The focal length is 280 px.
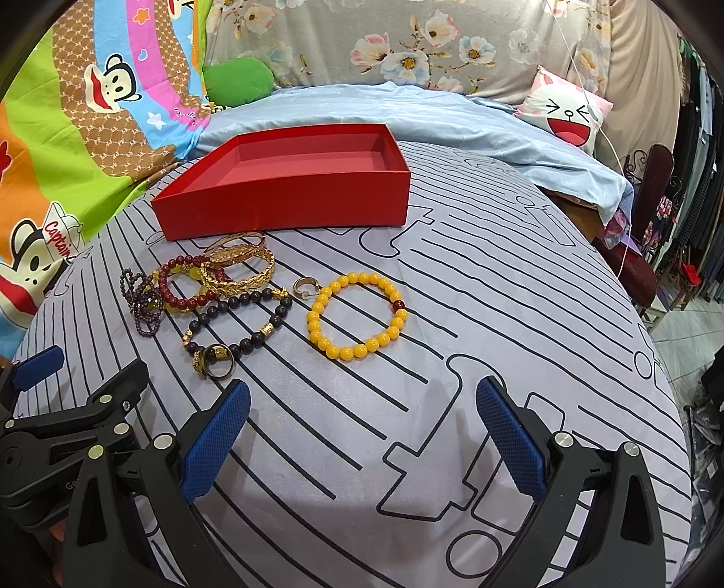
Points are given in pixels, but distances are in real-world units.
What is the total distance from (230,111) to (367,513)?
3.545ft

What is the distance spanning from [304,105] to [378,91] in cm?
46.0

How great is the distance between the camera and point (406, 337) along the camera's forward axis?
0.520 ft

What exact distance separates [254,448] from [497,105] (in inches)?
55.40

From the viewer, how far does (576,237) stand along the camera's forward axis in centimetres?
24.4

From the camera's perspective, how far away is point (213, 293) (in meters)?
0.171

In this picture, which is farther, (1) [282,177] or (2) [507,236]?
(2) [507,236]

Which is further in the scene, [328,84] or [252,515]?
[328,84]

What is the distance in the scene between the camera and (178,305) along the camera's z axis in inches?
6.36

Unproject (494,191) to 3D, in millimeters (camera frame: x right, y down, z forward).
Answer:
(164, -142, 304)

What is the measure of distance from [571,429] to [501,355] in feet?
0.210

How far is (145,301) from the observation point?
0.165m

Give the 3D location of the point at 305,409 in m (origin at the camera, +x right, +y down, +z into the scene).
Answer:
(-0.029, 0.052, 0.129)

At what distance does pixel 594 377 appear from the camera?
0.431ft

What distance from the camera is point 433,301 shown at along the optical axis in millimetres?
178

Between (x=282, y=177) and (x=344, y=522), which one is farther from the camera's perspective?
(x=282, y=177)

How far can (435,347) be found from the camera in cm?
15.4
